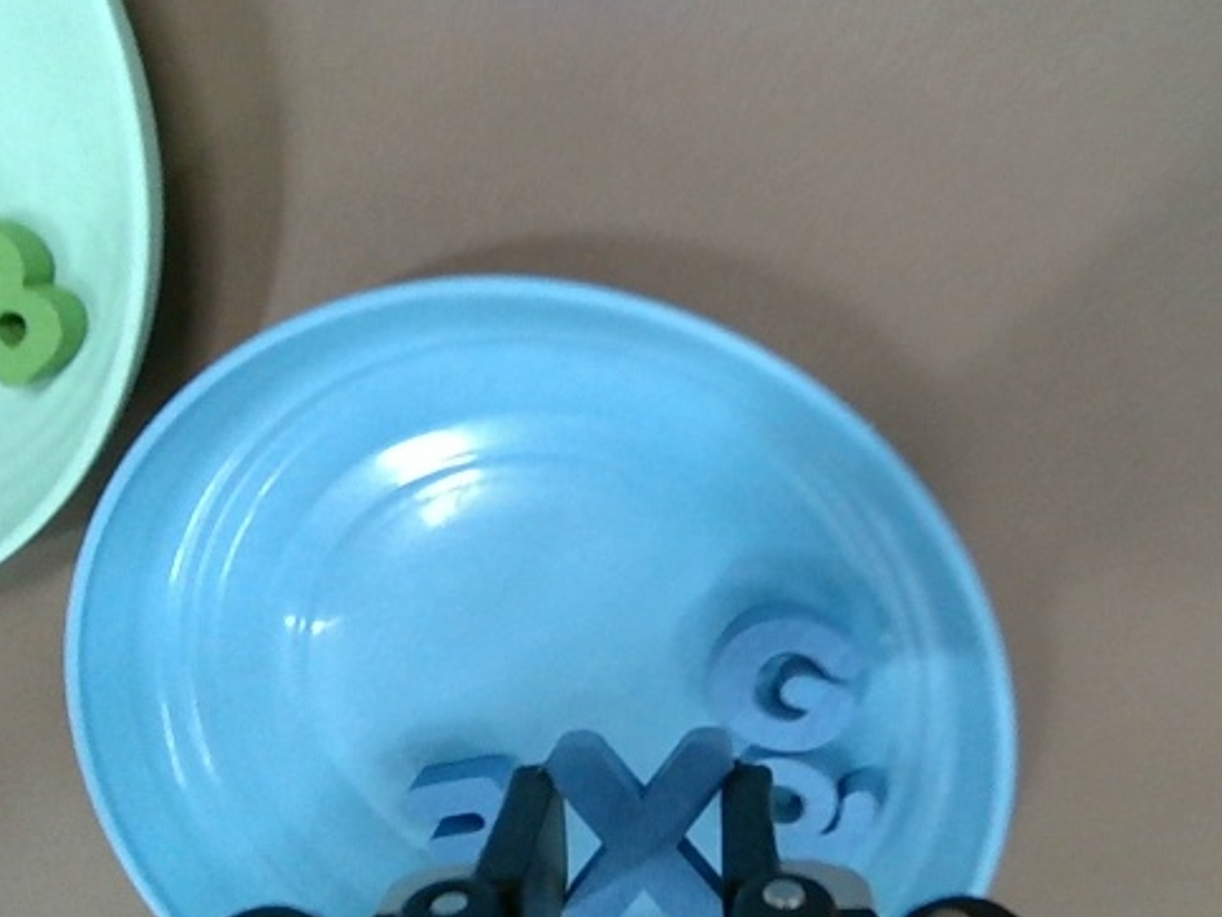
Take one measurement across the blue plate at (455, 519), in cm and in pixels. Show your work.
Real size ≈ 18.4 cm
Edges: (72, 613), (980, 590)
Size in the image = √((980 - 72)² + (613 - 590)²) = 908 px
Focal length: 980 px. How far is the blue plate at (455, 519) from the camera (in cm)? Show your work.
Depth = focal length · real size / size in the image = 980 · 18.4 / 908 = 19.9 cm
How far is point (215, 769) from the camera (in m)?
0.228
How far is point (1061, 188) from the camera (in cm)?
18.7
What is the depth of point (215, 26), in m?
0.193
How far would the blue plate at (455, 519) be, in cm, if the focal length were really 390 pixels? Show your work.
Depth = focal length · real size / size in the image = 390 · 18.4 / 908 = 7.9 cm
